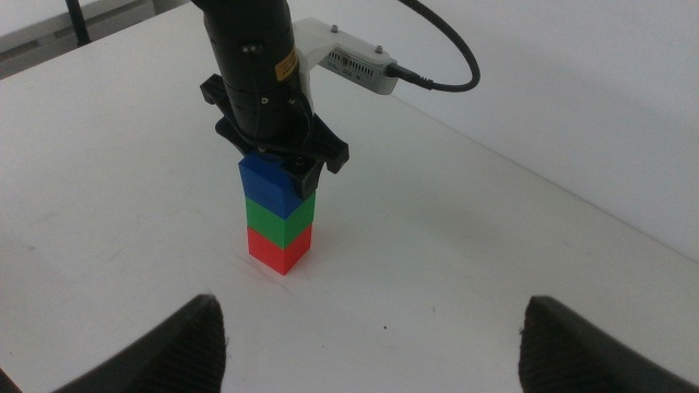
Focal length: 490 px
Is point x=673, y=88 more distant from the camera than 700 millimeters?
no
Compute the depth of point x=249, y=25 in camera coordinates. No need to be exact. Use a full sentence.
Point x=249, y=25 sits 271 millimeters from the camera.
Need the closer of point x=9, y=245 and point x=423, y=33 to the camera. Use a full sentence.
Between point x=9, y=245 and point x=423, y=33, the one more in the foreground is point x=9, y=245.
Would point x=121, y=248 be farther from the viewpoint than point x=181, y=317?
yes
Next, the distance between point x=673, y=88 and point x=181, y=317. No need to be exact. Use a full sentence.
The Euclidean distance from point x=673, y=88 to point x=181, y=317 measures 605 millimeters.
